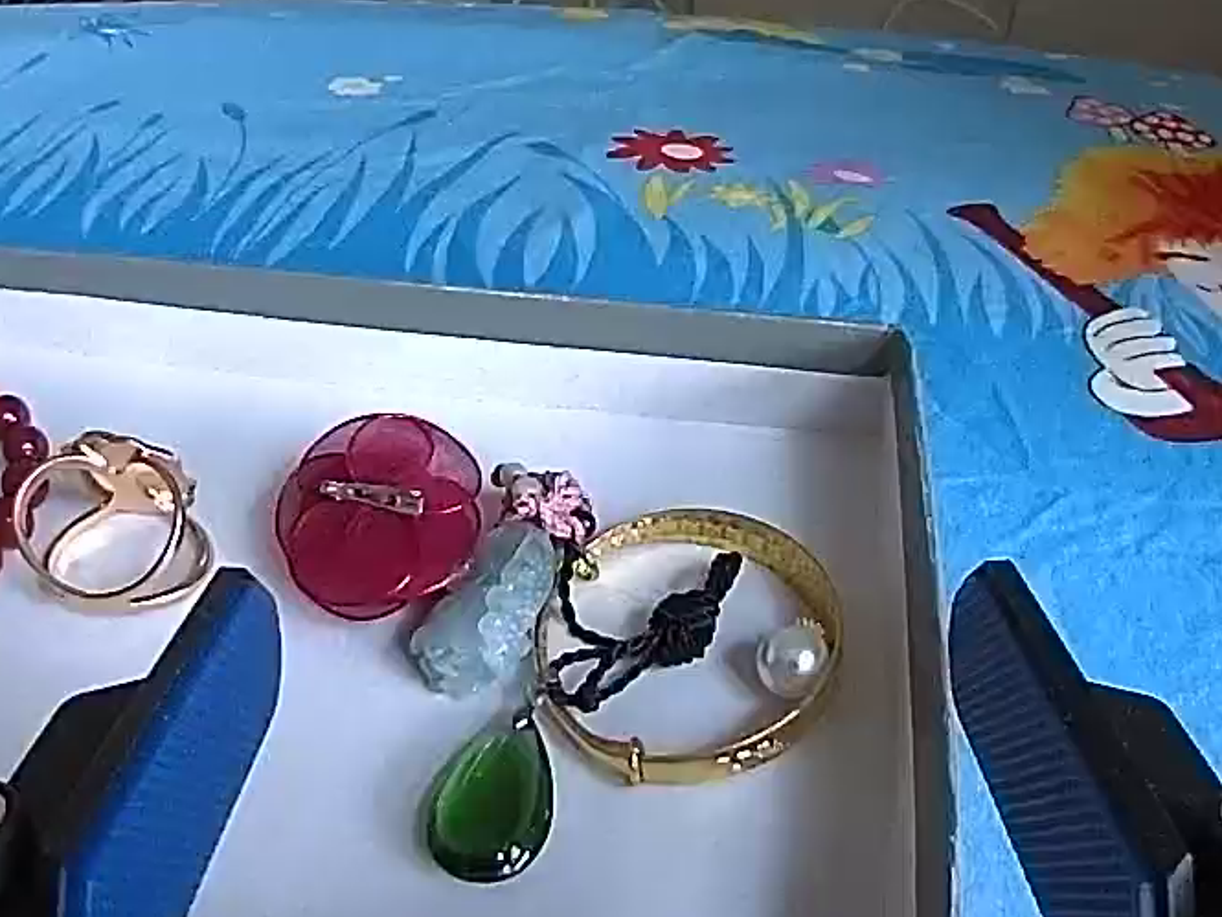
Determine whether the red flower brooch is narrower than 10 centimetres.
a: Yes
b: No
Answer: a
Need the closer of the green teardrop pendant and the red flower brooch to the camera.
a: the red flower brooch
b: the green teardrop pendant
Answer: b
Camera distance of the pale jade carving?
a: 19.9 centimetres
b: 29.1 centimetres
Answer: a
